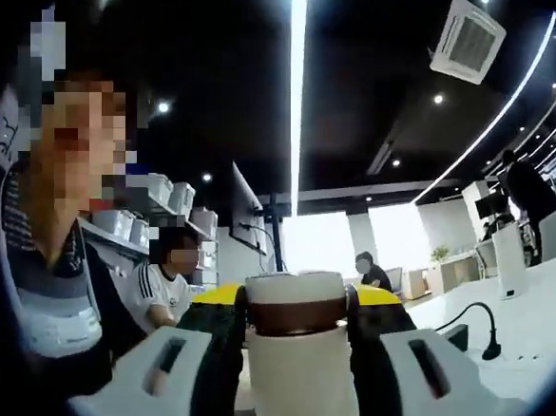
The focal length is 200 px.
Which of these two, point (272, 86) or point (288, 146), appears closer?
point (272, 86)

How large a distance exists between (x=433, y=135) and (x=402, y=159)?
0.84 metres

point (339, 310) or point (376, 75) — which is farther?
point (376, 75)

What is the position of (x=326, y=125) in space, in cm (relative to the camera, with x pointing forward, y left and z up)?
(262.0, -67.6, 116.4)

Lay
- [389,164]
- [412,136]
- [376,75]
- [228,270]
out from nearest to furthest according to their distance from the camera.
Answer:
[376,75] < [412,136] < [389,164] < [228,270]

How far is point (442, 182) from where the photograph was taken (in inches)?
157.34

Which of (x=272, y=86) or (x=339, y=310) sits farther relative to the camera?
(x=272, y=86)

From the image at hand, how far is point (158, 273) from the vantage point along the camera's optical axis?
0.77 metres

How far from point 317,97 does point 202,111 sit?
4.819 feet

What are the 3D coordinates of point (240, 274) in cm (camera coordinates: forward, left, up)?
(420.1, 82.5, -147.1)

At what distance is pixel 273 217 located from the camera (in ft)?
3.49

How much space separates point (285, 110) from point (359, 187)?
8.594 feet

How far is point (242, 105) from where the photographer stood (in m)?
2.23

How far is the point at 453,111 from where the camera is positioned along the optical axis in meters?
1.99

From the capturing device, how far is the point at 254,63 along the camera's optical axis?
5.573 feet

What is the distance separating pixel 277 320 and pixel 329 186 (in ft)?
13.89

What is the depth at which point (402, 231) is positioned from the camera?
171.54 inches

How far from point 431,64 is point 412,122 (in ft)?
4.42

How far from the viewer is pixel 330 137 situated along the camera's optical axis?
9.297 ft

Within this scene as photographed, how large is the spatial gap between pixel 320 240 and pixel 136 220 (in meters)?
3.82

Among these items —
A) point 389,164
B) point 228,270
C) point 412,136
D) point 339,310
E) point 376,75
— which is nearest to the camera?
point 339,310

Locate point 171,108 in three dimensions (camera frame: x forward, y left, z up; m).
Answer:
(2.110, 1.410, 1.252)

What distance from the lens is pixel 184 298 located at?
0.93m
